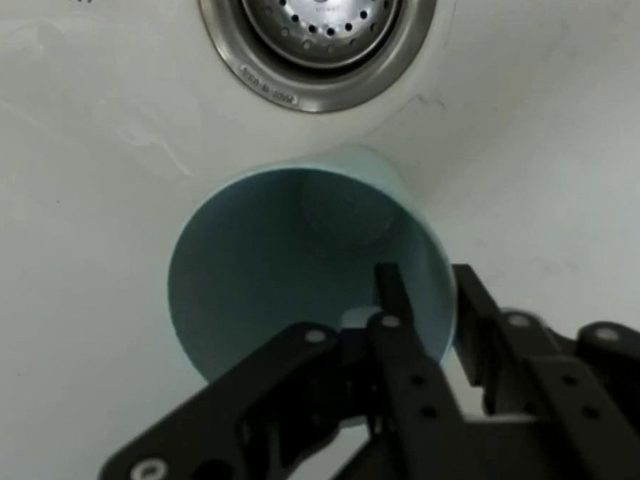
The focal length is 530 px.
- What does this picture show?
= A black gripper is at the rim of a pale blue-green cup lying in a white sink near a metal drain.
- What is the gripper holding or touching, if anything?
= The rim of the cup, it seems
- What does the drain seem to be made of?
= Shiny metal, likely stainless steel
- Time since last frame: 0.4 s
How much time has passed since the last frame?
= 0.4 s
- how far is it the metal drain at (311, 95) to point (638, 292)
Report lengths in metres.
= 0.209
